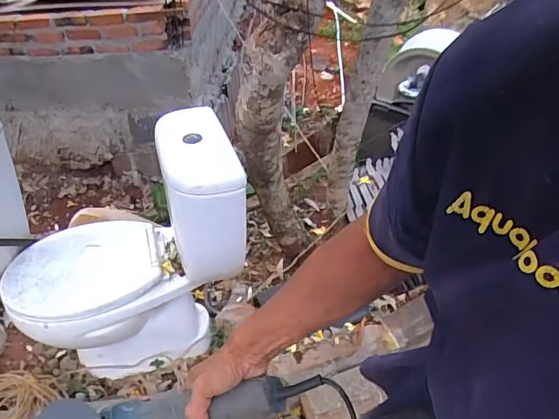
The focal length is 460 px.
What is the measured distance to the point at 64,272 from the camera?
1.154 meters

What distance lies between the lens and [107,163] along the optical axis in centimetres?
220.3

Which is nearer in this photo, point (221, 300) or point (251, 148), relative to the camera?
point (251, 148)

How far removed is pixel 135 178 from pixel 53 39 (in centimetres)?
75.4

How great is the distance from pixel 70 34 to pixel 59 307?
116.5cm

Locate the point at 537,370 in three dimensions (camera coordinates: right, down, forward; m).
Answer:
(0.118, 0.074, 0.218)

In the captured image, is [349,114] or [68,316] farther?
[349,114]

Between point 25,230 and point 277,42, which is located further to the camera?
point 25,230

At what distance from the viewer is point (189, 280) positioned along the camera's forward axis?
46.69 inches

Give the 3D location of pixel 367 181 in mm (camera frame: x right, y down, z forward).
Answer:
(317, -104, 1688)

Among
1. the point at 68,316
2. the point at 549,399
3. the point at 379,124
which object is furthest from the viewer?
the point at 379,124

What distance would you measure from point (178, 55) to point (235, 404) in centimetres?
163.9

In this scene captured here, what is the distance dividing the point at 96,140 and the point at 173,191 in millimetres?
1347

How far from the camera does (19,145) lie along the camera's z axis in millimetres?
2043

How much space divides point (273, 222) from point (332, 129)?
156.7 cm

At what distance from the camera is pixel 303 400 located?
133.7cm

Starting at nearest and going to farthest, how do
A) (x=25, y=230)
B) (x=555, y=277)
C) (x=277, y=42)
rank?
(x=555, y=277)
(x=277, y=42)
(x=25, y=230)

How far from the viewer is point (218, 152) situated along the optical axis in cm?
105.1

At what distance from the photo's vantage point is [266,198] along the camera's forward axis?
1.427 meters

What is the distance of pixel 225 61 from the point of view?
2.606 metres

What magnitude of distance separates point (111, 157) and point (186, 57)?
0.657 m

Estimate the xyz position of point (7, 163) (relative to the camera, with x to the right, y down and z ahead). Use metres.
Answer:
(-0.697, -0.119, 1.128)

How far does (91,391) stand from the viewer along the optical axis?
1.310m
